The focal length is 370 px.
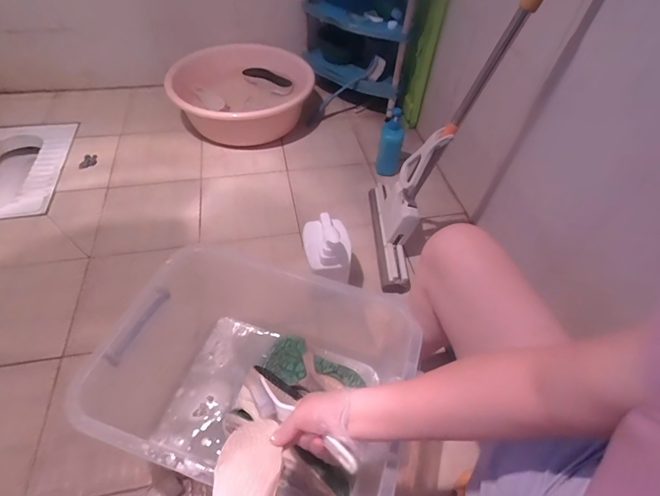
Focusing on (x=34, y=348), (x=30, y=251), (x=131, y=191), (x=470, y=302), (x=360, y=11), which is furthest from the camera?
(x=360, y=11)

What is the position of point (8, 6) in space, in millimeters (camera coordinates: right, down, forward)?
(-1147, -861, 1317)

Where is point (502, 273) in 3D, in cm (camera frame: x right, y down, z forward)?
(21.7, 3.3, 46.4)

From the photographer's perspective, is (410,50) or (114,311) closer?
(114,311)

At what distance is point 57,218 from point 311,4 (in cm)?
114.4

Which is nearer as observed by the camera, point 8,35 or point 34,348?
point 34,348

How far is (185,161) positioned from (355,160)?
1.974 feet

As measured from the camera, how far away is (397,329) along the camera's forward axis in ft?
2.596

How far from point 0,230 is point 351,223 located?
104.7cm

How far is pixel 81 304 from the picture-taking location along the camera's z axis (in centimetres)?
94.3

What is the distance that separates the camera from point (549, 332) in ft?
1.496

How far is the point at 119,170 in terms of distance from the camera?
4.109 ft

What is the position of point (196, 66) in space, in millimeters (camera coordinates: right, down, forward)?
(-509, -694, 1409)

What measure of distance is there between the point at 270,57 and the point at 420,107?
626 millimetres

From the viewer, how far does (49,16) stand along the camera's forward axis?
138.8cm

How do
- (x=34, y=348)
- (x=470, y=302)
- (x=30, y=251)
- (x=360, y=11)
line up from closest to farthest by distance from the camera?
(x=470, y=302)
(x=34, y=348)
(x=30, y=251)
(x=360, y=11)

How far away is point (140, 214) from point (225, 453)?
2.804 ft

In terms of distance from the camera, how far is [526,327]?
18.39 inches

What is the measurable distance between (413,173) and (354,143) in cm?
46.8

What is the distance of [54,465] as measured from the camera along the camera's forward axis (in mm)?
729

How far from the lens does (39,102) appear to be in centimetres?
147.4

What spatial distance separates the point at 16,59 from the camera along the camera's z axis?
4.823ft

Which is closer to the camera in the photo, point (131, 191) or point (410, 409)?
point (410, 409)
